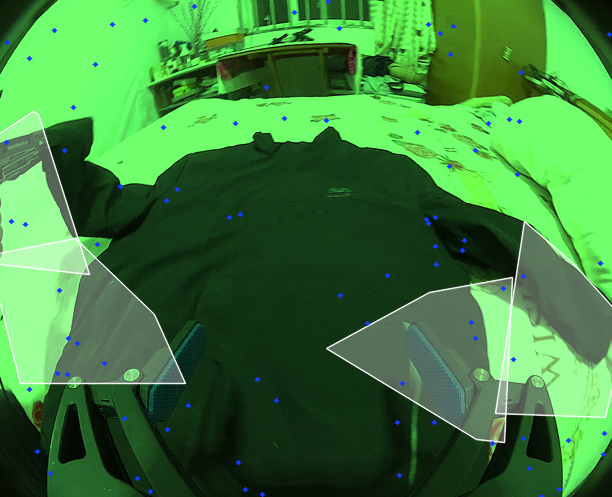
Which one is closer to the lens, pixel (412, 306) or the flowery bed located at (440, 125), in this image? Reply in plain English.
Pixel (412, 306) is the nearer one.
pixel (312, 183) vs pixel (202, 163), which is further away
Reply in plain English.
I think pixel (202, 163).
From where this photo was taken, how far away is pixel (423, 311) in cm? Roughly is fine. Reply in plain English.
I'd estimate 19 cm.
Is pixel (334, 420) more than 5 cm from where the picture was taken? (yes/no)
Yes
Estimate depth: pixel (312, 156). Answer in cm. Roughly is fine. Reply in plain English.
40 cm, roughly.
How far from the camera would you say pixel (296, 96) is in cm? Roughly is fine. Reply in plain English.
Roughly 152 cm.
